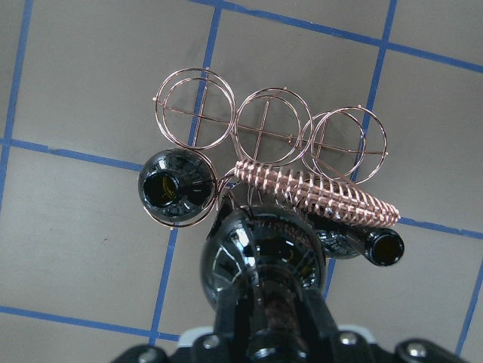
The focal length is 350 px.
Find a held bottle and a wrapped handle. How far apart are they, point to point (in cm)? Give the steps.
Held bottle: pixel (265, 254), depth ≈ 17.3 cm
Wrapped handle: pixel (318, 194), depth ≈ 17.9 cm
Gap across the image ≈ 4.0 cm
Depth gap = 17.9 − 17.3 = 0.6 cm
Total distance = √(gap across the image² + depth gap²) = √(4.0² + 0.6²) = 4.0 cm
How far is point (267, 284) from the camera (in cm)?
14.8
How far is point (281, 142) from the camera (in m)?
0.496
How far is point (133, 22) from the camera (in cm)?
46.4
